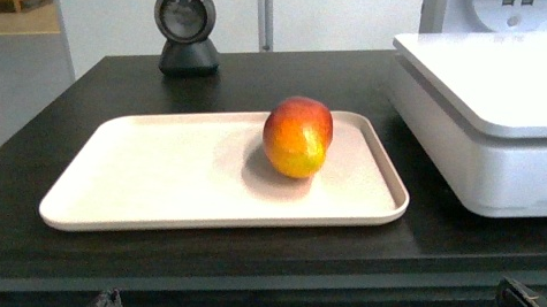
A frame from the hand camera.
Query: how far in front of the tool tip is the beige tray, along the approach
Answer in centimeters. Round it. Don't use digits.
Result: Thirty-one centimetres.
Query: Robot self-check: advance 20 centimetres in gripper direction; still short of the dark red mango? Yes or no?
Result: Yes.
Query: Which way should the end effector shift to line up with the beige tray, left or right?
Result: Left.
